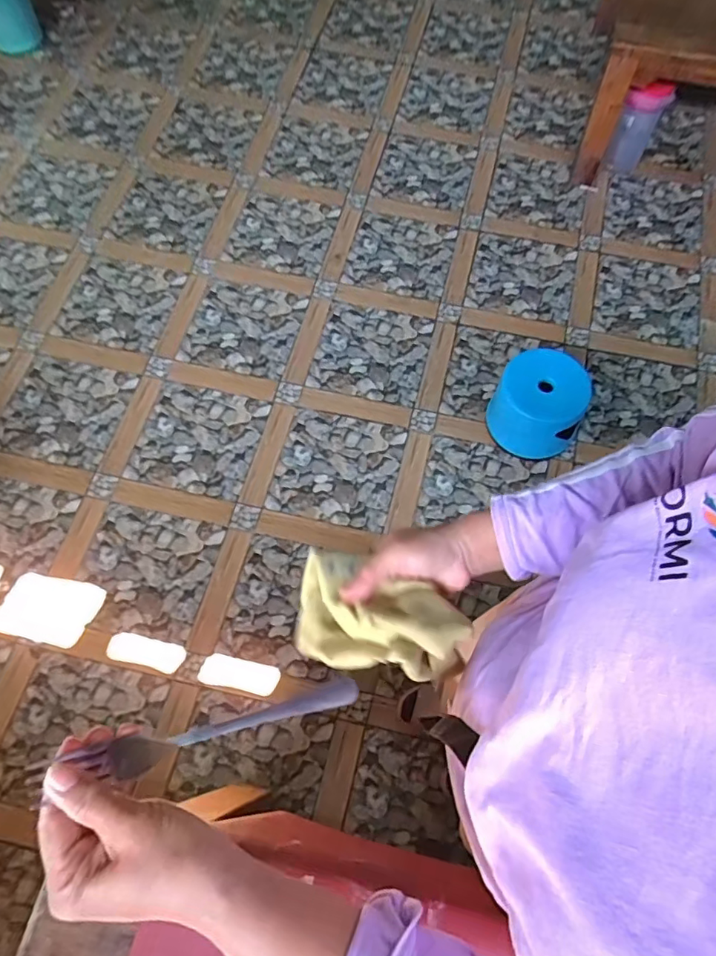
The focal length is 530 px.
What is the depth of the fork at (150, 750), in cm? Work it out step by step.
Opposite edges: (55, 763), (356, 685)
Actual size ≈ 18.2 cm
Size in the image = √((356 − 55)² + (763 − 685)²) = 311 px
Depth = focal length × actual size / size in the image = 530 × 18.2 / 311 = 31.0 cm
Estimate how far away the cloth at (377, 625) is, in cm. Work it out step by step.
Opposite edges: (299, 607), (473, 634)
Actual size ≈ 12.7 cm
Size in the image = √((473 − 299)² + (634 − 607)²) = 176 px
Depth = focal length × actual size / size in the image = 530 × 12.7 / 176 = 38.2 cm
